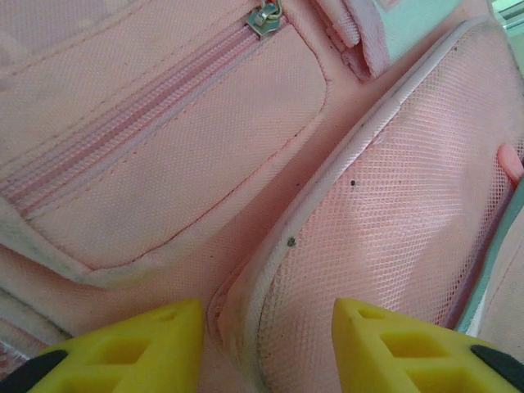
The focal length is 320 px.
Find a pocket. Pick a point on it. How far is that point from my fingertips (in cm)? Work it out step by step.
Where the fingertips would meet: at (267, 315), depth: about 9.4 cm
Pocket: at (135, 187), depth: about 8.5 cm
Forward = object depth - fingertip depth = 8.5 - 9.4 = -0.9 cm
Right of the fingertips: about -3.5 cm
Down from the fingertips: about -3.7 cm
Distance = sqrt(forward^2 + right^2 + down^2) = sqrt((-0.9)^2 + (-3.5)^2 + (-3.7)^2) = 5.2 cm
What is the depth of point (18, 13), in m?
0.074
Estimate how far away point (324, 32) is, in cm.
12.8
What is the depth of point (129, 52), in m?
0.088
